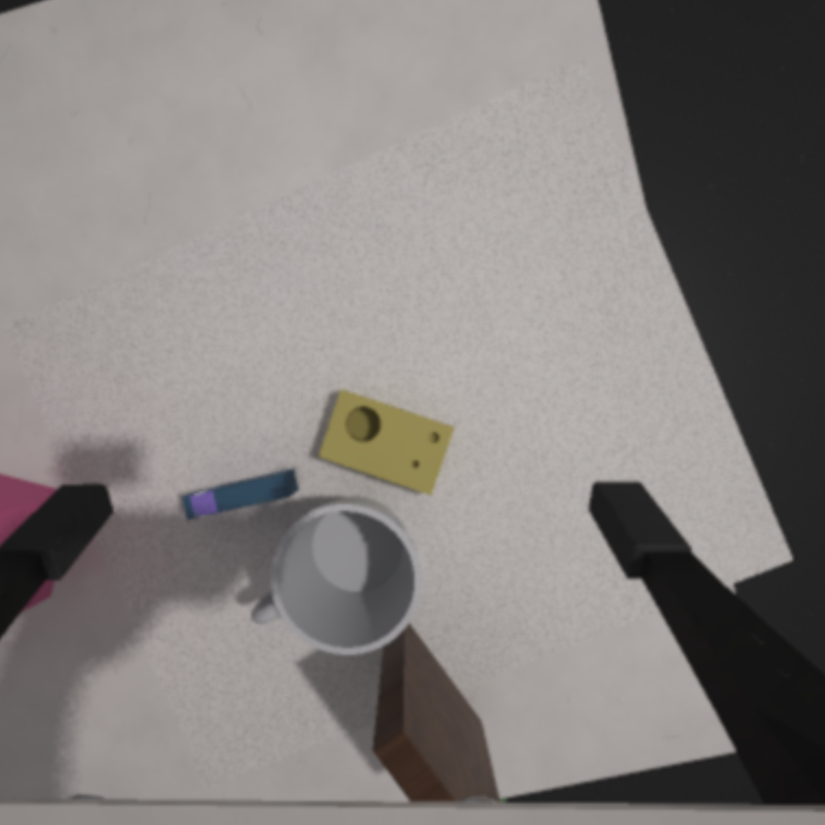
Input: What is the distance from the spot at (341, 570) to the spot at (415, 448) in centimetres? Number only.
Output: 11
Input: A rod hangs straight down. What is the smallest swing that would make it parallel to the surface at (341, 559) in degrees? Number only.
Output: 90
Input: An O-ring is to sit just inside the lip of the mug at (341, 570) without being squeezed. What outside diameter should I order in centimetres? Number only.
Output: 8
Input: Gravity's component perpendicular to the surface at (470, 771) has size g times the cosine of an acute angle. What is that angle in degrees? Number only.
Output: 90
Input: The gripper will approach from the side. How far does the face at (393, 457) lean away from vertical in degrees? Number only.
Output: 90
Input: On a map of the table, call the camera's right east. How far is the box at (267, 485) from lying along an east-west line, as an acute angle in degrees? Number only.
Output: 13
